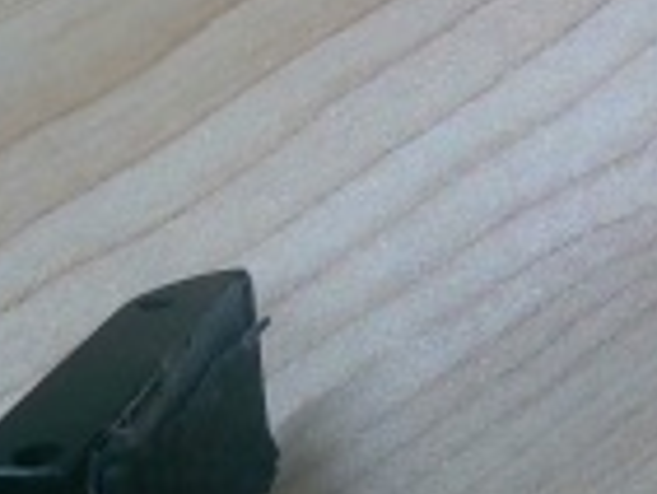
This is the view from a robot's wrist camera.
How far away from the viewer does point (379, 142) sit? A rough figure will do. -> 0.13 metres
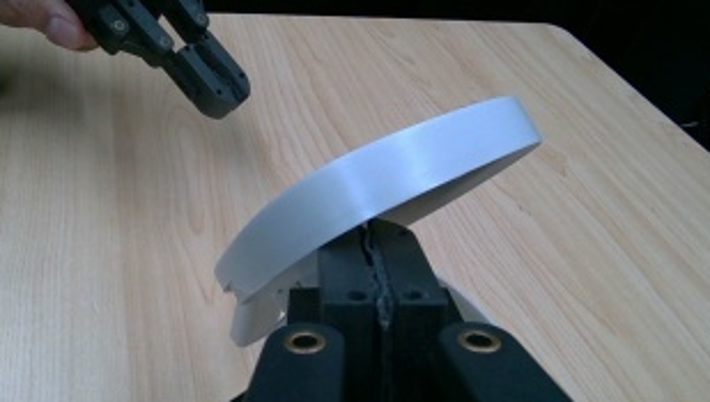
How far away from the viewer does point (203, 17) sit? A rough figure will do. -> 0.27 metres
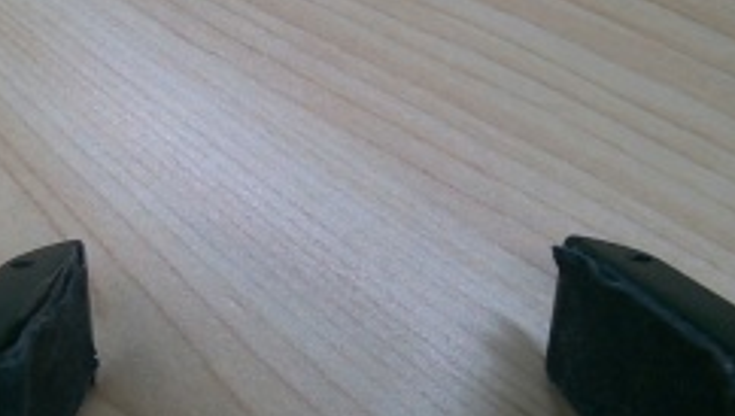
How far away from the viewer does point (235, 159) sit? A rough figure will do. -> 0.12 metres
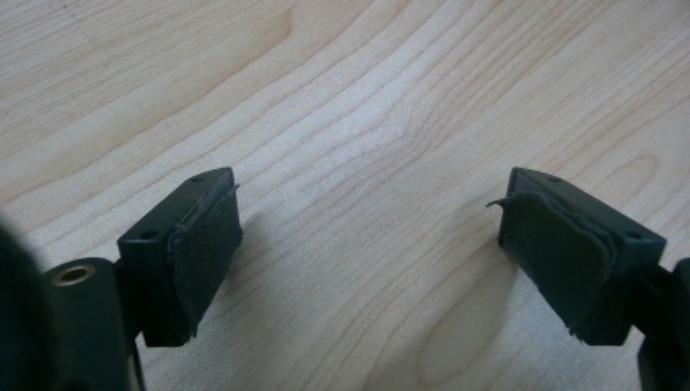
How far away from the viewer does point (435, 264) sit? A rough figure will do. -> 0.10 metres
